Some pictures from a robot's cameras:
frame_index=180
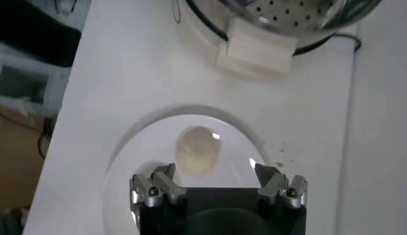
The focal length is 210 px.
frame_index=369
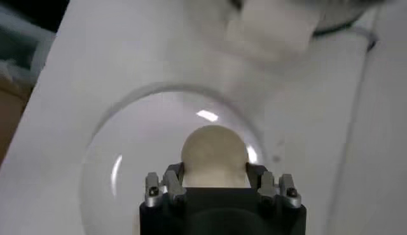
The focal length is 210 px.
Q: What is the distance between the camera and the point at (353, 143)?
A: 44.0 centimetres
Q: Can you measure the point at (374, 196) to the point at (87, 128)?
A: 51.7 centimetres
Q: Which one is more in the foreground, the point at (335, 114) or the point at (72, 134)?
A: the point at (72, 134)
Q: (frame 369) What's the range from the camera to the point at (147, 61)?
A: 37.2 centimetres
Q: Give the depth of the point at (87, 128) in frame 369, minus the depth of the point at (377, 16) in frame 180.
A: -14.7 centimetres
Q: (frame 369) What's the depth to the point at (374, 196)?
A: 36.9 centimetres
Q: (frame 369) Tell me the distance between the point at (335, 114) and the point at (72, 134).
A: 51.4 centimetres
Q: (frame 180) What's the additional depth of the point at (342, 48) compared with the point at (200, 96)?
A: 6.4 centimetres
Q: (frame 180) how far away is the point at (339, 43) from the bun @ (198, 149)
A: 40.6 centimetres
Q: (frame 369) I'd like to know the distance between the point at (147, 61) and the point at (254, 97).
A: 21.2 centimetres
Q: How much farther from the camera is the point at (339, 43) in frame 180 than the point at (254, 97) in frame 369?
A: 6.4 centimetres
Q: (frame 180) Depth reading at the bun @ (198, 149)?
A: 39.5 centimetres
